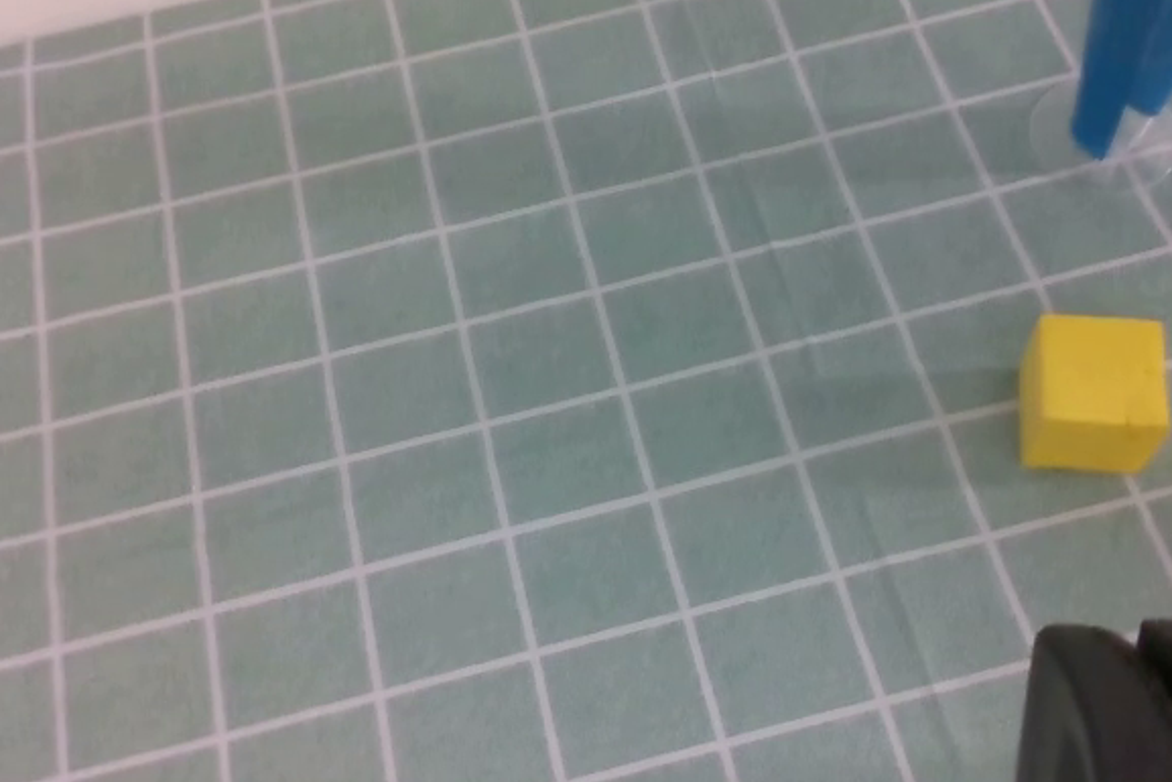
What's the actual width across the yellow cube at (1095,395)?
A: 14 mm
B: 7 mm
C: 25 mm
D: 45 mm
D

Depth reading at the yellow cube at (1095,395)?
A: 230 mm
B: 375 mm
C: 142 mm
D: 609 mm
B

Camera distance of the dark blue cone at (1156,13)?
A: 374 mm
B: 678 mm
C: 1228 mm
A

